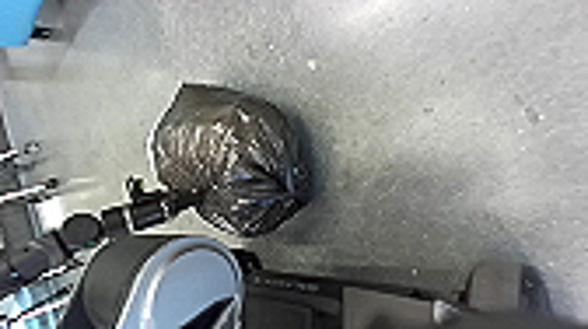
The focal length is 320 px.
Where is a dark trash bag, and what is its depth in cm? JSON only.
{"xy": [229, 155], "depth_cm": 51.7}
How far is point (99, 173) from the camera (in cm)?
139.7
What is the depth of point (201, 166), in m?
0.55
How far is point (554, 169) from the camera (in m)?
0.40
